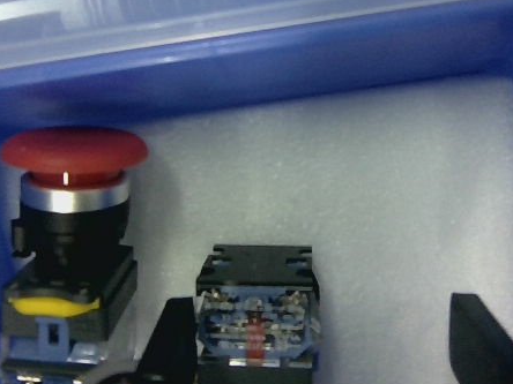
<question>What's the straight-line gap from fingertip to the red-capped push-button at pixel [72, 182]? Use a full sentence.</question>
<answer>From the fingertips, the distance to the red-capped push-button at pixel [72, 182] comes to 8.2cm.</answer>
